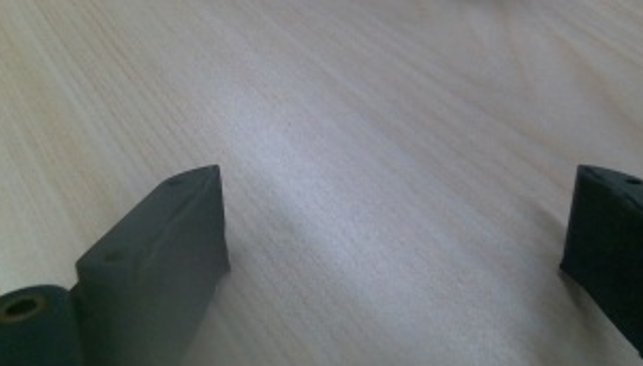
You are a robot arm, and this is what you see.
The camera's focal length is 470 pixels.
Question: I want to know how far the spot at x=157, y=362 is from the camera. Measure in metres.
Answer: 0.069

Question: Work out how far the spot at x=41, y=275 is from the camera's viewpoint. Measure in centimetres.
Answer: 10.8

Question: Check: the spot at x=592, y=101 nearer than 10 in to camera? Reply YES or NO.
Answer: YES.

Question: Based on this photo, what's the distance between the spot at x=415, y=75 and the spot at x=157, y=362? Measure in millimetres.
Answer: 94

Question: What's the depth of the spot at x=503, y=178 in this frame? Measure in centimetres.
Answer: 11.1

